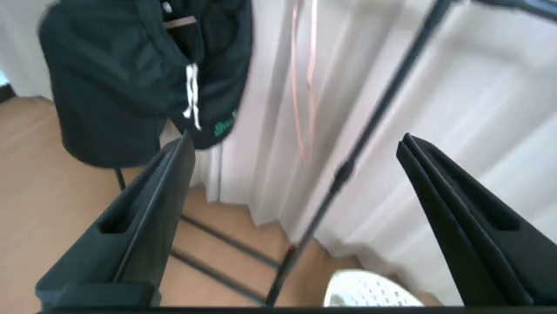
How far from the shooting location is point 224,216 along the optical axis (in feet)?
4.46

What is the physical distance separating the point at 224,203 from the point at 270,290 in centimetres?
47.5

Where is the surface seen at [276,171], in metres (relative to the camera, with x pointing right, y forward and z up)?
(-0.002, 1.145, -0.056)

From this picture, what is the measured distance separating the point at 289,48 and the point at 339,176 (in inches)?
14.38

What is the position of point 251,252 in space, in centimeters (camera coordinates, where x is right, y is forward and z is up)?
(-11.7, 127.2, -43.0)

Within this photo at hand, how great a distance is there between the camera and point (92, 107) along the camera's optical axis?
62.7cm

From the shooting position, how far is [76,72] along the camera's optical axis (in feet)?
1.85

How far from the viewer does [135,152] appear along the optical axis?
74.2cm

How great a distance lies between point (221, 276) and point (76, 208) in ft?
2.35

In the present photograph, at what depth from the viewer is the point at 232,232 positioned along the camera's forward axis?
1318 mm

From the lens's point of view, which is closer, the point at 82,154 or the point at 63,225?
the point at 82,154

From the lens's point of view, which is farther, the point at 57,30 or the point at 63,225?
the point at 63,225

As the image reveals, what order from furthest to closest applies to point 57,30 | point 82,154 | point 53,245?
point 53,245, point 82,154, point 57,30

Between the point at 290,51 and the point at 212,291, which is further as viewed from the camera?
the point at 212,291

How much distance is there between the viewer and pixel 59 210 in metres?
1.20

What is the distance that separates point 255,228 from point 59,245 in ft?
2.65

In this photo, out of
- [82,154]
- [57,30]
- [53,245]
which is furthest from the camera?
[53,245]

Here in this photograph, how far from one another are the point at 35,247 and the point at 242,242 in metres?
0.82

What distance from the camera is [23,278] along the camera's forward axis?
39.72 inches

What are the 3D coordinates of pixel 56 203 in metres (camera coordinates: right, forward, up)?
(-0.974, 1.221, -0.202)

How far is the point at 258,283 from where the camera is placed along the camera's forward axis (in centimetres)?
118.0

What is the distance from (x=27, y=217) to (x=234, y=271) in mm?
896

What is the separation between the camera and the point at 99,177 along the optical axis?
4.426 ft
